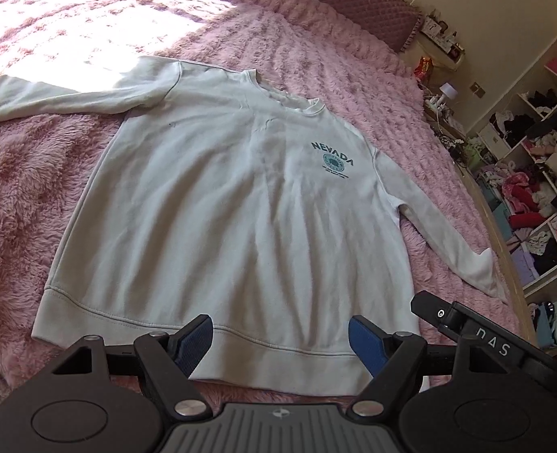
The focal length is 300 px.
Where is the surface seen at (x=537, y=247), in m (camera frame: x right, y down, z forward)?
(1.768, 0.099, 1.501)

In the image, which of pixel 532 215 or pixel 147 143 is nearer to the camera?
pixel 147 143

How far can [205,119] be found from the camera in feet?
1.540

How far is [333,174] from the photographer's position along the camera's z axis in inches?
21.65

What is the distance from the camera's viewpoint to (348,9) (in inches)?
64.67

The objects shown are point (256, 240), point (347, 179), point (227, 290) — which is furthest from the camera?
point (347, 179)

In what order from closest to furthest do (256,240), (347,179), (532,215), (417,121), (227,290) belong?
(227,290)
(256,240)
(347,179)
(417,121)
(532,215)

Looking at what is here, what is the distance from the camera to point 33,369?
0.569ft

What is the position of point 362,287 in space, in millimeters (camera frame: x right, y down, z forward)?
(121, 86, 419)

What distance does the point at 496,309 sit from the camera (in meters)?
0.541

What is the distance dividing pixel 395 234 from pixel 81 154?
526mm

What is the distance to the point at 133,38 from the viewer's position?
1.763 ft

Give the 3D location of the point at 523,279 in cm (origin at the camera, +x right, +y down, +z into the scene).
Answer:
(165.4, 31.8, 152.6)

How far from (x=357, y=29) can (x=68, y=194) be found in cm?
198.8

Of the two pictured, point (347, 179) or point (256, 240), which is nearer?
point (256, 240)

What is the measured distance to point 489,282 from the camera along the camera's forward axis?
1.885 ft

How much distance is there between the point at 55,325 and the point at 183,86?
44.6 centimetres

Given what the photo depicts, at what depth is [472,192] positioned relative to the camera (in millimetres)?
1213

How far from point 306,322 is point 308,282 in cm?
5.4

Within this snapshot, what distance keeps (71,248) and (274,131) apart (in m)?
0.399

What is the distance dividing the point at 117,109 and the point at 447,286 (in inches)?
25.77

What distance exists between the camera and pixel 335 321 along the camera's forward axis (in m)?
0.361

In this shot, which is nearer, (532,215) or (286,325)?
(286,325)
